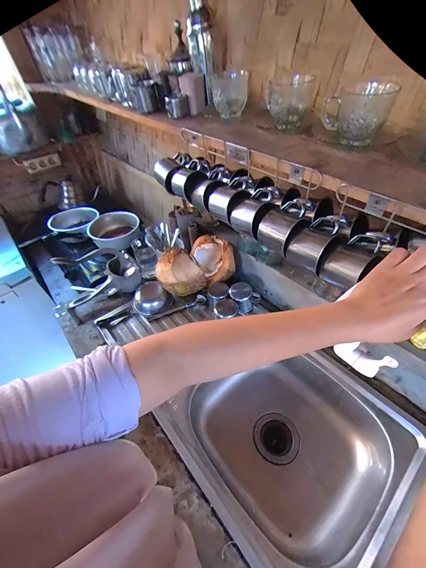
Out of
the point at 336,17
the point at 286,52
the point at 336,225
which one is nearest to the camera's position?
the point at 336,225

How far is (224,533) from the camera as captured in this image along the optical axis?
41.0 centimetres

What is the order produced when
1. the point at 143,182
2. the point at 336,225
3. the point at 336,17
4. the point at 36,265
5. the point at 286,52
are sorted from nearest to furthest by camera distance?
the point at 336,225 → the point at 336,17 → the point at 286,52 → the point at 36,265 → the point at 143,182

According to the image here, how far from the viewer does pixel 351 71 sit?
0.45 metres

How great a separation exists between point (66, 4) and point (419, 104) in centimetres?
126.8

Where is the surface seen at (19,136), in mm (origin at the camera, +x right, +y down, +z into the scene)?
(-844, -641, 1075)

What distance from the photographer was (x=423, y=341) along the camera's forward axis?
484 mm

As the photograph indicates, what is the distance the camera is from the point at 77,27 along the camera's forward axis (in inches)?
42.90

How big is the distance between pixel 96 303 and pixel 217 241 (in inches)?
17.11

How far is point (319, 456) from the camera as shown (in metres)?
0.57

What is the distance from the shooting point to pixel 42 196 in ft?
4.22

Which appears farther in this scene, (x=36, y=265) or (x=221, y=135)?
(x=36, y=265)

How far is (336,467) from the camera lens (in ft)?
1.79

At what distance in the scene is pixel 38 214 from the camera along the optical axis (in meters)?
1.39

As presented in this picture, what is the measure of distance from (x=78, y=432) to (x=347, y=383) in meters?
0.57

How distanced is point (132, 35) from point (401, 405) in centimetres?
132.0

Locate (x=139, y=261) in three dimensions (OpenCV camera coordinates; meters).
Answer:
(-0.251, -0.076, 0.848)

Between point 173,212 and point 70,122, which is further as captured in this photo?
point 70,122

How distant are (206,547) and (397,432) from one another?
0.42 meters

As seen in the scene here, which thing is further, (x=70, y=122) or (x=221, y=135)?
(x=70, y=122)

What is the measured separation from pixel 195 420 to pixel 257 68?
0.86 m

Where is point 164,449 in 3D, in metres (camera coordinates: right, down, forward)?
(-0.097, 0.334, 0.497)

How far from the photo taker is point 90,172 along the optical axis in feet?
5.04
